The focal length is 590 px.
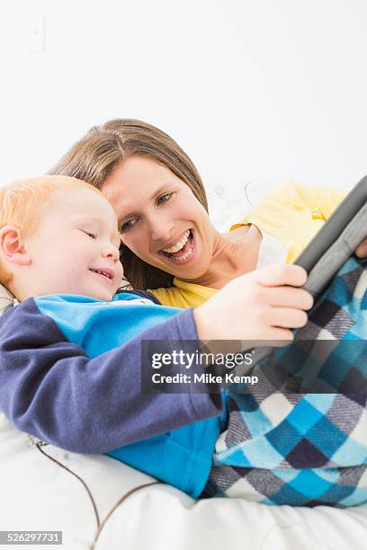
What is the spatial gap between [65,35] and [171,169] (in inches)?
48.6

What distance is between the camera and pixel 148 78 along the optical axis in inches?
87.9

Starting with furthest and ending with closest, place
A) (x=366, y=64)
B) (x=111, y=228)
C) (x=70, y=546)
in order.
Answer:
(x=366, y=64) > (x=111, y=228) > (x=70, y=546)

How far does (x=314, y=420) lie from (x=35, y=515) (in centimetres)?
32

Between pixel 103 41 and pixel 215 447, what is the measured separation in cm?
192

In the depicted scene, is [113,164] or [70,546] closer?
[70,546]

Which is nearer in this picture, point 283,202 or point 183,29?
point 283,202

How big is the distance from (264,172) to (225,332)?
168cm

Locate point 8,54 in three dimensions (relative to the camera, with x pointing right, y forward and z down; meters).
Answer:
(-0.69, 2.33, -0.87)

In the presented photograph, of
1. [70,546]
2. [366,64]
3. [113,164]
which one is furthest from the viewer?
[366,64]

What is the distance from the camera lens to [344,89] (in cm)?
206

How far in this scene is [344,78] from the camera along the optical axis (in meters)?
2.06

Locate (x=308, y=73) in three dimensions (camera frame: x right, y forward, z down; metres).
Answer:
(0.44, 2.09, -0.71)

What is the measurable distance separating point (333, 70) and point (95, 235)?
147 cm

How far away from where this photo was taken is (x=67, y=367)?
651 millimetres

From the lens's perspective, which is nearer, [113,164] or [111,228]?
[111,228]

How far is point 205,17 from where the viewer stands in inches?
84.8

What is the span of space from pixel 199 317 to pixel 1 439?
1.11ft

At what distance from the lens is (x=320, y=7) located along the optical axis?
6.70 ft

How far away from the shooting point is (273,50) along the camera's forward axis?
2.11 metres

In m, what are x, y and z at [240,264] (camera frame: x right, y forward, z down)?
(0.13, 1.36, -0.02)

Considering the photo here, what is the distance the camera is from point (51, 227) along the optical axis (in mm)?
888

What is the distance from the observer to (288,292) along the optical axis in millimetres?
570
